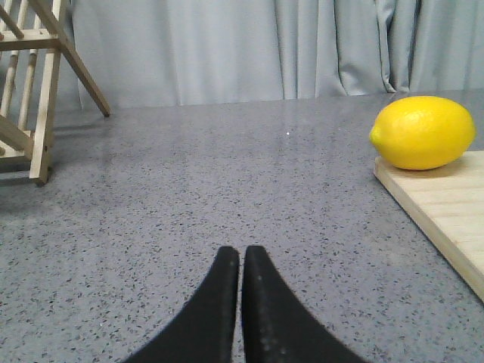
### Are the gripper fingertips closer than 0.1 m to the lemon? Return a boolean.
False

